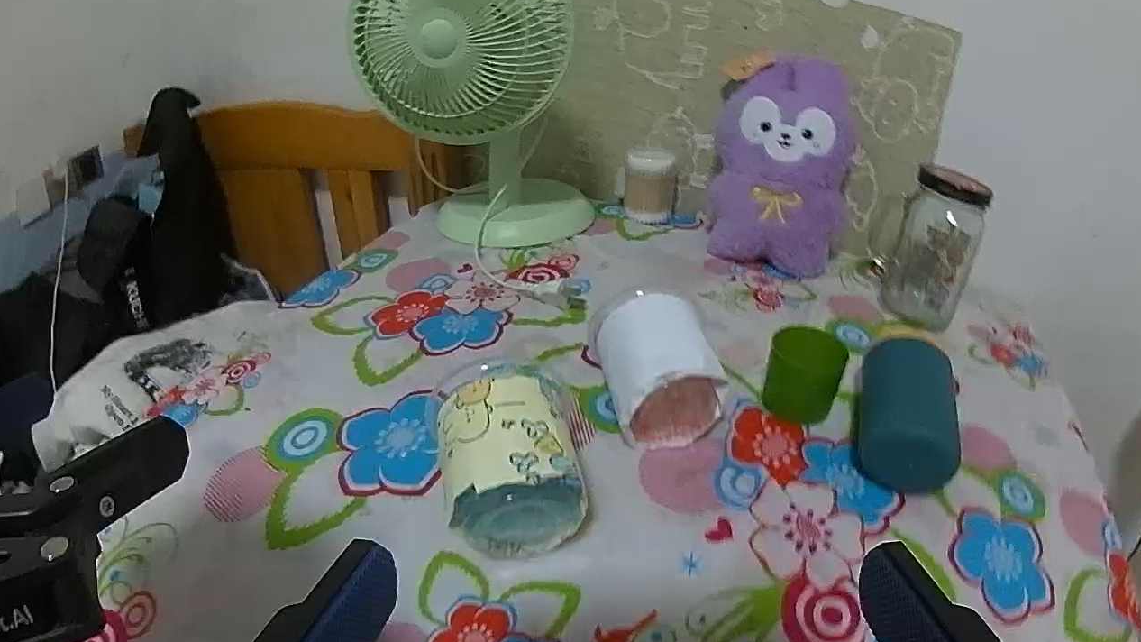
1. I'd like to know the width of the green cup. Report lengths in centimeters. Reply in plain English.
The width of the green cup is 4.7 cm.
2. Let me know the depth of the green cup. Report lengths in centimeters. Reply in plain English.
The camera sees the green cup at a depth of 34.7 cm.
